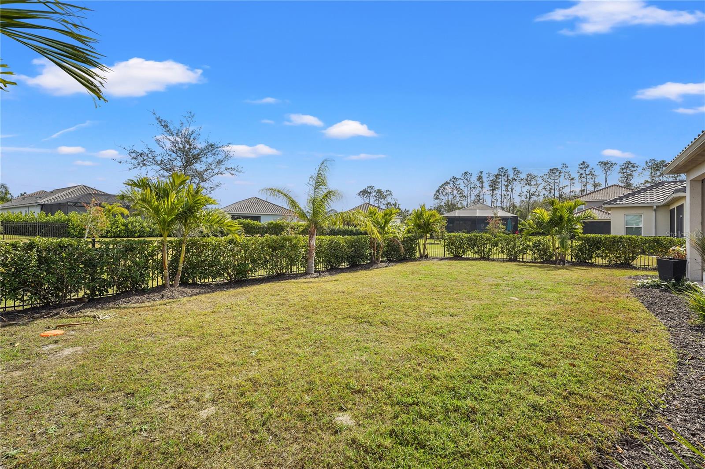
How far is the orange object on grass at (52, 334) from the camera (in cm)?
476.6
